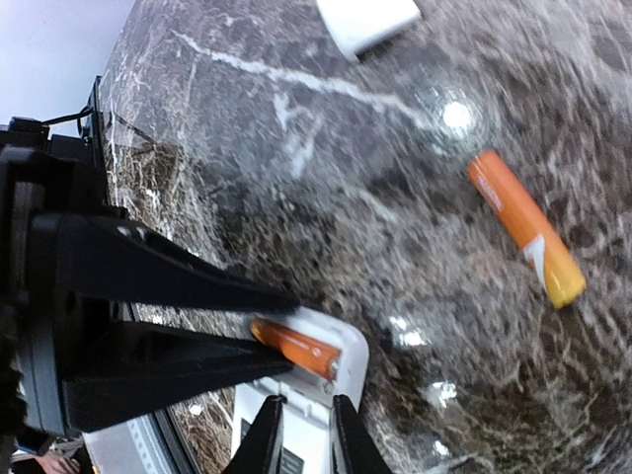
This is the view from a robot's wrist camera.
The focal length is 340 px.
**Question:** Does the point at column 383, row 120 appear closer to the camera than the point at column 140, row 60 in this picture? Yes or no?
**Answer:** Yes.

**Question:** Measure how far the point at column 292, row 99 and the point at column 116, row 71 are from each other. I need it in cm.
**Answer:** ~38.7 centimetres.

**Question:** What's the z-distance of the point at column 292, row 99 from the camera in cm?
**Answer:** ~14.0 centimetres.

